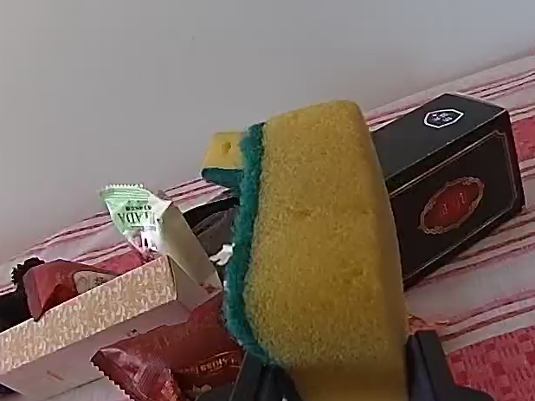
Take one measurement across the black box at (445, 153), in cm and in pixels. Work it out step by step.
True size ~ 7.4 cm
Endpoints: (434, 99), (466, 246)
Size in the image = sqrt((466 - 434)**2 + (246 - 99)**2) = 150 px
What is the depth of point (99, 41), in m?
0.370
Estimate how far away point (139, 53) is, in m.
0.381
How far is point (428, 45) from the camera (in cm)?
42.1
